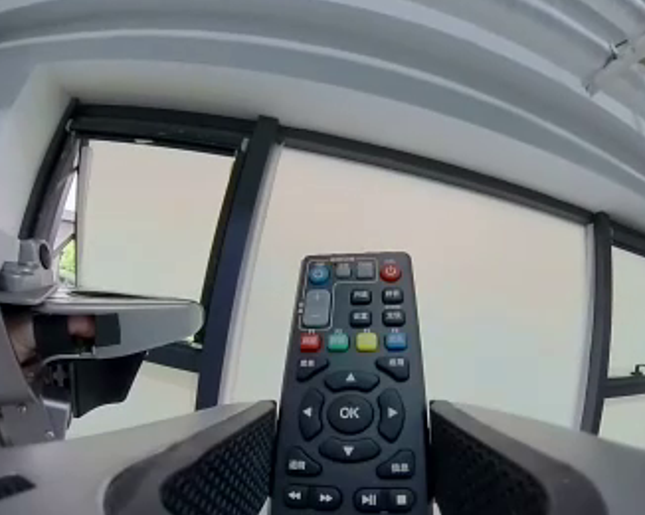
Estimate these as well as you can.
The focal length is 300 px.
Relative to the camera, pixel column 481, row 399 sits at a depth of forty-one inches.
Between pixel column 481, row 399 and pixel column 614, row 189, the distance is forty-two inches.
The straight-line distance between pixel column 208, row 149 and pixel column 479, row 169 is forty-three inches.
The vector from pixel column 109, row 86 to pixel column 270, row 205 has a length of thirty-two inches.
